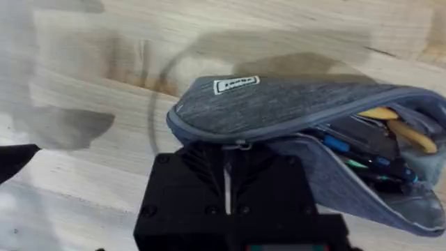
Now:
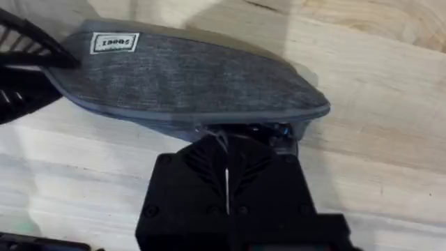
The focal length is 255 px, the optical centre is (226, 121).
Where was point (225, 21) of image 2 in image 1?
[343, 65]
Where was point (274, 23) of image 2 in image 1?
[393, 68]
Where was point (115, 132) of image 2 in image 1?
hidden
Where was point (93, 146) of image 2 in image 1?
hidden
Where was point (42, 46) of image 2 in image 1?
moved
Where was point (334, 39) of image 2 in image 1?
out of view
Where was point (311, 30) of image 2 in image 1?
[431, 76]
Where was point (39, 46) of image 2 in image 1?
moved
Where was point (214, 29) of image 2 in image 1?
[331, 72]
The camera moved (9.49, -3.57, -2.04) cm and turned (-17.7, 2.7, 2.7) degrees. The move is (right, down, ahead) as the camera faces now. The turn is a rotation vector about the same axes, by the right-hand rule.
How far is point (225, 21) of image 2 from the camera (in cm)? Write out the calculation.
In image 1: (343, 65)
Lens distortion: small
Without the rotation = (343, 65) rotated by (17.7, -2.7, -2.7) degrees = (338, -31)
Parallax in x = 338 - 225 = 113 px
Pixels from centre = 338 - 226 = 112 px
Depth = (focal length * move right - pixels from centre * move ahead) / parallax = (255 * 9.49 - 112 * (-2.04)) / 113 = (2419.95 - (-228.48)) / 113 = 2648.43 / 113 = 23.4 cm
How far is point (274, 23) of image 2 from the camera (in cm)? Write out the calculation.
In image 1: (393, 68)
Lens distortion: small
Without the rotation = (393, 68) rotated by (17.7, -2.7, -2.7) degrees = (391, -28)
Parallax in x = 391 - 274 = 117 px
Pixels from centre = 391 - 226 = 165 px
Depth = (focal length * move right - pixels from centre * move ahead) / parallax = (255 * 9.49 - 165 * (-2.04)) / 117 = (2419.95 - (-336.6)) / 117 = 2756.55 / 117 = 23.6 cm
